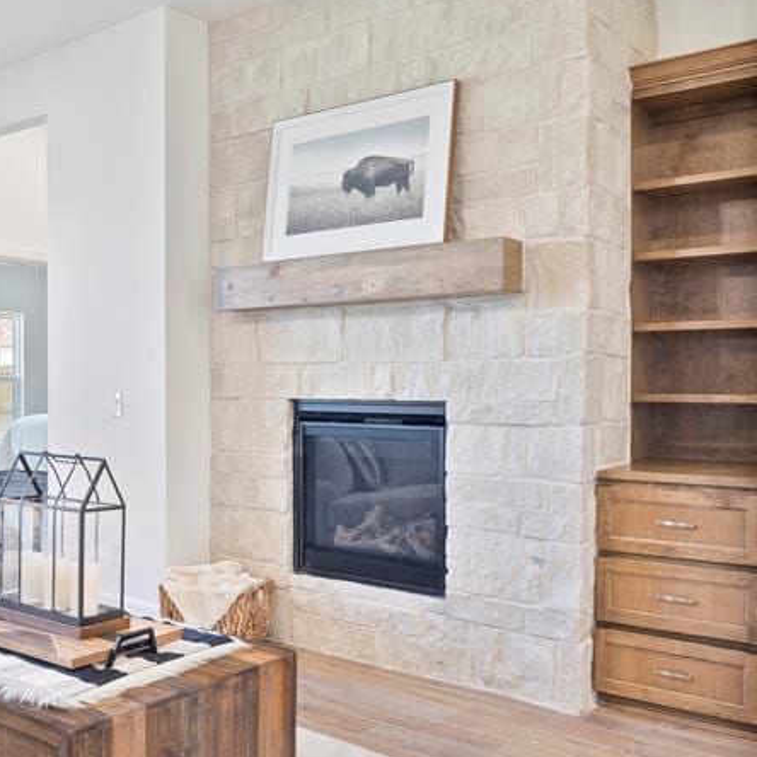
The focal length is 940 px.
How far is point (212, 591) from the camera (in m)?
3.824
